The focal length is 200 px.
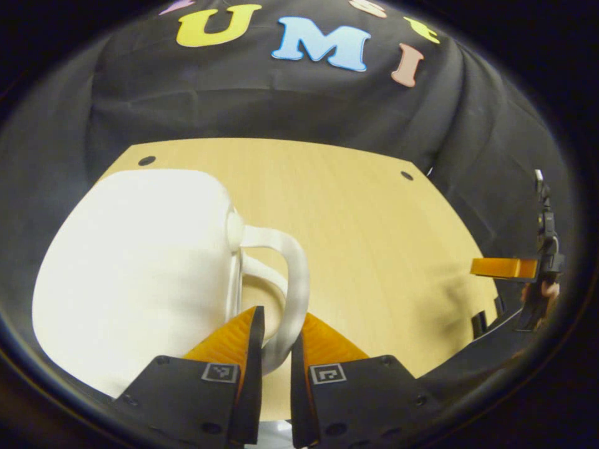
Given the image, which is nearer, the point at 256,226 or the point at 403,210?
the point at 256,226

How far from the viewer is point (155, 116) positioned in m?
0.630

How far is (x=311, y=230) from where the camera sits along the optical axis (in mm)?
411

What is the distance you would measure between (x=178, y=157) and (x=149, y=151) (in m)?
0.157

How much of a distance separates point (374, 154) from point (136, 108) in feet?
3.866

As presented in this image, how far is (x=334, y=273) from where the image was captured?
348mm

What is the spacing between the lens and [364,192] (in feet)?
1.804

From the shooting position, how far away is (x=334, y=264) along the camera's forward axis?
1.186 ft

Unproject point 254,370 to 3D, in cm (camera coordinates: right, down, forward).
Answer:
(-1.8, 7.6, 6.7)

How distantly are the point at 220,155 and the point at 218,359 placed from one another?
0.626 meters

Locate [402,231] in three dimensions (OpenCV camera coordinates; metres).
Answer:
(0.269, 0.018, 0.470)

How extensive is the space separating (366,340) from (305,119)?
901 millimetres

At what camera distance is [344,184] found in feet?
1.834

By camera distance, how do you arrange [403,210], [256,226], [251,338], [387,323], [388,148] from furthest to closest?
1. [388,148]
2. [403,210]
3. [256,226]
4. [387,323]
5. [251,338]

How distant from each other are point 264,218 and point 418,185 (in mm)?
652

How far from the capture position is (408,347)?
26.0cm

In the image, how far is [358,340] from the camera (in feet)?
0.865

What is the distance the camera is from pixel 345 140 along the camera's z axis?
854 mm

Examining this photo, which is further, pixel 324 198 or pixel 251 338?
pixel 324 198

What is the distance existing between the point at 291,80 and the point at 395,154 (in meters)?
0.644

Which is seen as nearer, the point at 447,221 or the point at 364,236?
the point at 364,236

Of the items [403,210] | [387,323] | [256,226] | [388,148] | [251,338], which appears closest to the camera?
[251,338]

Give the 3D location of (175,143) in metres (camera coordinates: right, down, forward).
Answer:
(-0.454, -0.355, 0.586)
